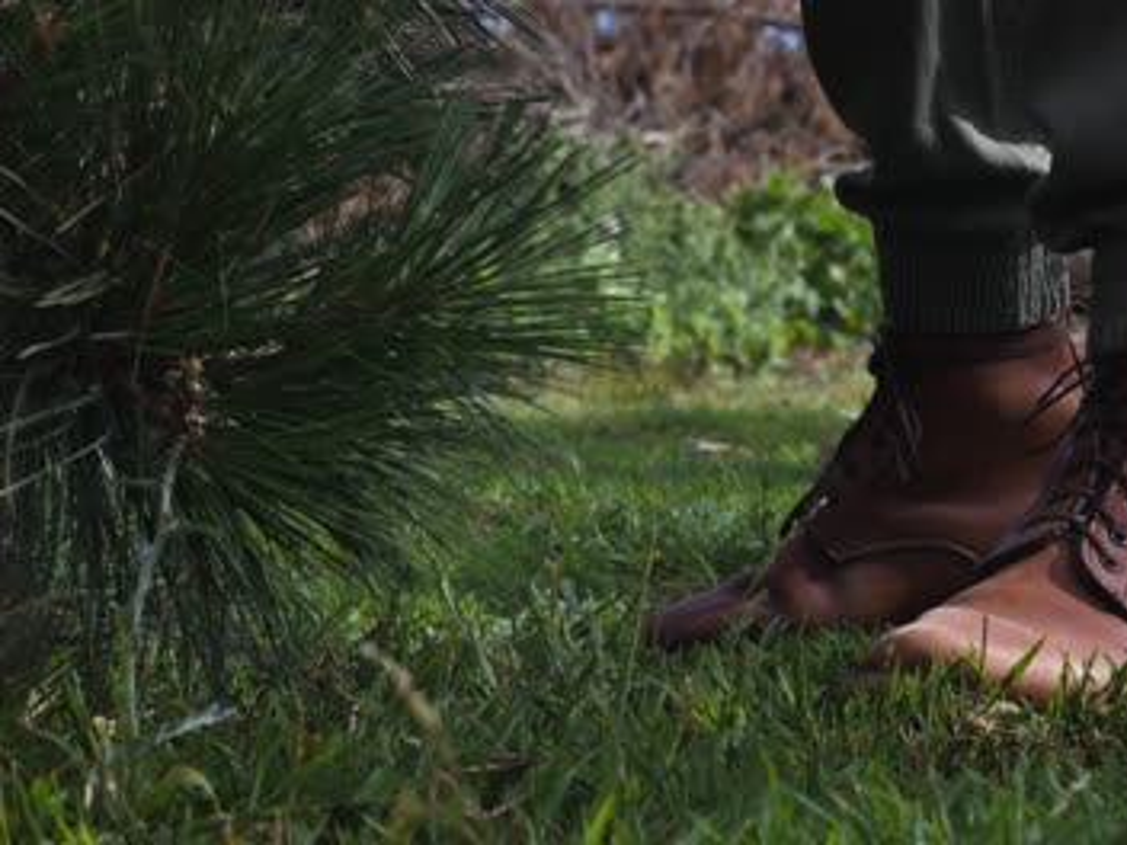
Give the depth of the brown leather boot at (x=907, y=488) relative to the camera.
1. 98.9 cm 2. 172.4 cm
2. 172.4 cm
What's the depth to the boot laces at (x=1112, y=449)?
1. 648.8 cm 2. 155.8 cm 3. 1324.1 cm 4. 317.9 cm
2. 155.8 cm
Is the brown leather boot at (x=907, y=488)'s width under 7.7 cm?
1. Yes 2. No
2. No
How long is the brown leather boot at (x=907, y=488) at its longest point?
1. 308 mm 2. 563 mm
1. 308 mm
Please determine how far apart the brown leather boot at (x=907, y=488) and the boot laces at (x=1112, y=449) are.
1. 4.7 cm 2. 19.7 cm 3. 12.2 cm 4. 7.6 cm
2. 19.7 cm
